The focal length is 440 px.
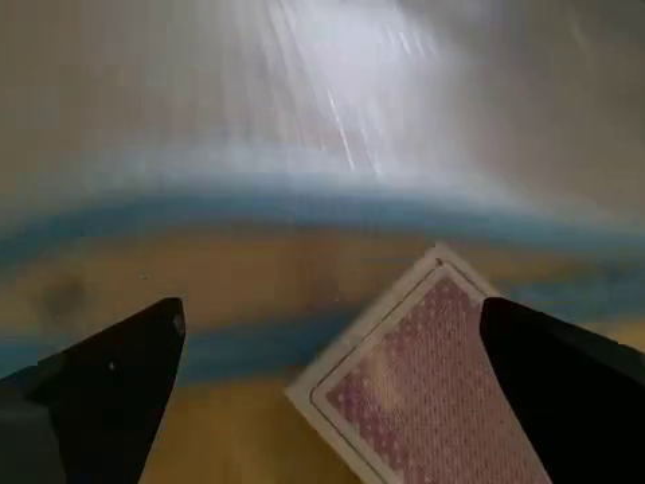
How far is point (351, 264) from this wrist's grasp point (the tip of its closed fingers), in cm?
4.4

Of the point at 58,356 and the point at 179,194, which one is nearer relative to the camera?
the point at 58,356

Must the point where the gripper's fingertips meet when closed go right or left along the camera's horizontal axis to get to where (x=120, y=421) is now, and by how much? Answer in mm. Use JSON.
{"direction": "left", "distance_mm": 38}

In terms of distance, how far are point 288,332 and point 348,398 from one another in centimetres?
2.8

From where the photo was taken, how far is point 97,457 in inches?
2.57

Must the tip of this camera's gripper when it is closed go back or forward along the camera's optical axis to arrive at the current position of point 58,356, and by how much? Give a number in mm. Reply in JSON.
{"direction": "back", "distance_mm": 41}

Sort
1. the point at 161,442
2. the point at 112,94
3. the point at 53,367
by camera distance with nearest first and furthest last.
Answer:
the point at 53,367, the point at 161,442, the point at 112,94

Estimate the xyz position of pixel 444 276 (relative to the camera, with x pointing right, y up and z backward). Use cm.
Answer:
(4.1, -1.2, -15.1)

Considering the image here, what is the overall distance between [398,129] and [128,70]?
10.9 centimetres

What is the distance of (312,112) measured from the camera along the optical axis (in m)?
0.168

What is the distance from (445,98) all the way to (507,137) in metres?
0.028

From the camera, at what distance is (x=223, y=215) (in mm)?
154

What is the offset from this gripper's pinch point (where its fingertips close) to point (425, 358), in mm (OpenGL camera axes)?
(30, -19, -33)

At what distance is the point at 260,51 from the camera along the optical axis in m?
0.175

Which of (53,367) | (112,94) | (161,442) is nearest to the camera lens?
(53,367)

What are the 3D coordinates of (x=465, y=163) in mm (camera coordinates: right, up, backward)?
(53, 29, -165)

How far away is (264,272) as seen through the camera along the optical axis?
0.488 ft

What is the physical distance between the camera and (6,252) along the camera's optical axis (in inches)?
5.75

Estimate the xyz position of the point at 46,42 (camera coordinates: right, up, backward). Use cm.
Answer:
(-11.4, 8.2, -17.2)

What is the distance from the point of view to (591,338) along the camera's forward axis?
0.084m

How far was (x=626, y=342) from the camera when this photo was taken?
0.148 metres

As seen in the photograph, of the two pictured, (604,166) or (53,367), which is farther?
(604,166)

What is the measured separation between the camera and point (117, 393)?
0.071 m

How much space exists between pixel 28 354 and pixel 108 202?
0.188 ft

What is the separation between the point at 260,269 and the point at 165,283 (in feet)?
0.107

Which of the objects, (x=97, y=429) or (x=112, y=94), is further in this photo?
(x=112, y=94)
